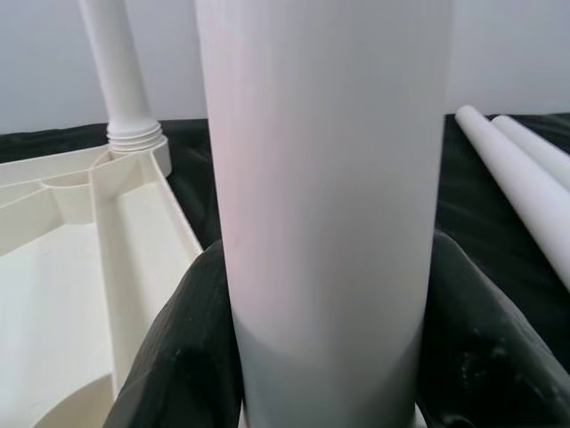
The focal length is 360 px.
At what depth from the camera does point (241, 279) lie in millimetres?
61

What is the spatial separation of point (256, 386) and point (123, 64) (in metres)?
0.338

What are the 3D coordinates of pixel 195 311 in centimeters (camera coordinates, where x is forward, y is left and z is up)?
(6.1, 1.5, -1.7)

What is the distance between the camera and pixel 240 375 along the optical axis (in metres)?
0.067

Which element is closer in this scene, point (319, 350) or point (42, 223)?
point (319, 350)

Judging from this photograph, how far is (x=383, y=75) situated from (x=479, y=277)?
0.123ft

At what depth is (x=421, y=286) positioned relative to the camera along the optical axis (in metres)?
0.061

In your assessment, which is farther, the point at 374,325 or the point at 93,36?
the point at 93,36

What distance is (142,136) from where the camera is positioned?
353 millimetres

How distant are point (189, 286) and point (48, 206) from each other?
331 mm

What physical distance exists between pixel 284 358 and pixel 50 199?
1.139ft

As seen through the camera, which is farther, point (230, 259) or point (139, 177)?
point (139, 177)

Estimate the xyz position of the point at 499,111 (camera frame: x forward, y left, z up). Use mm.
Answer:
(525, -311, 145)

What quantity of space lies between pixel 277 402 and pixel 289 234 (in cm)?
3.1

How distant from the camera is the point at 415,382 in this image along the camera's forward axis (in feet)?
0.216

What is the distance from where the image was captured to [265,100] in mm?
53

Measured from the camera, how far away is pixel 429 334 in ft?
0.204

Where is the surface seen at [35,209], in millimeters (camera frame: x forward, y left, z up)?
(320, 225, 0)

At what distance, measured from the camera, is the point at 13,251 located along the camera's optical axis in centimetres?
31.2

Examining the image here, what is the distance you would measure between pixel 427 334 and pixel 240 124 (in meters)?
0.048

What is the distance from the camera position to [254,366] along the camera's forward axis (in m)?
0.064
